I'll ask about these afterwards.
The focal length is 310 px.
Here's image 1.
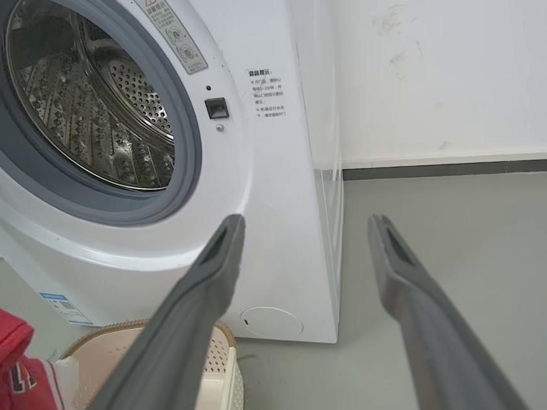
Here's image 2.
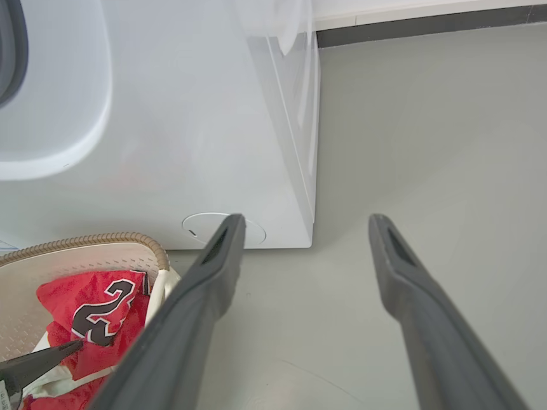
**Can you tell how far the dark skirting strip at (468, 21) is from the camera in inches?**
27.2

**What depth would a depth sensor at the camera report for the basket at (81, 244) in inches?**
16.2

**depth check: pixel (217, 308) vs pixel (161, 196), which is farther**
pixel (161, 196)

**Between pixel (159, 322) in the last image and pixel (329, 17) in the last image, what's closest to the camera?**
pixel (159, 322) in the last image

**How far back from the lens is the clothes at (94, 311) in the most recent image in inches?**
16.1

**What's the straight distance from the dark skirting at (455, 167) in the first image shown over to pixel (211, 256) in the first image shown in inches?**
40.2

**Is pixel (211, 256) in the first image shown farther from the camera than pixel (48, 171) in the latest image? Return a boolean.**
false

